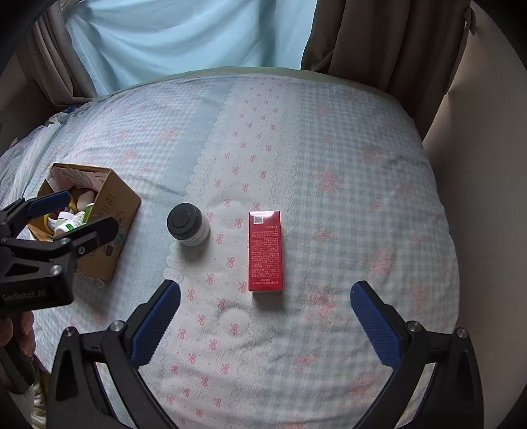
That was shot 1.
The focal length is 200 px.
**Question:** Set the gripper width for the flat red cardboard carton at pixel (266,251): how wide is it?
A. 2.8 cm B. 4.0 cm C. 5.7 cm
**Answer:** B. 4.0 cm

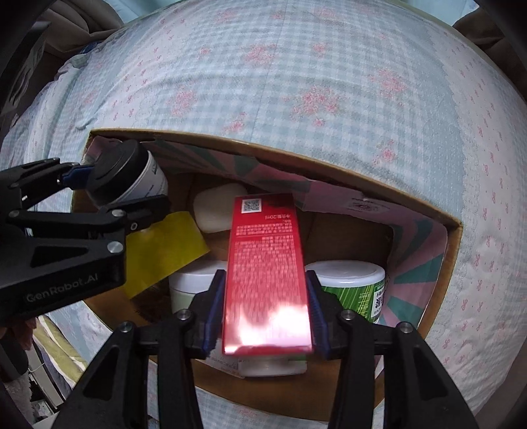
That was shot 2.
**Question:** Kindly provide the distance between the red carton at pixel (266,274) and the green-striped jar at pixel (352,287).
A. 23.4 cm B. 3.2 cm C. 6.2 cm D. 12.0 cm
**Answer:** C. 6.2 cm

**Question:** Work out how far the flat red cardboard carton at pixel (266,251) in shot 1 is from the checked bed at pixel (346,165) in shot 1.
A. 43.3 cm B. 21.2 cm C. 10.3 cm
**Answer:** B. 21.2 cm

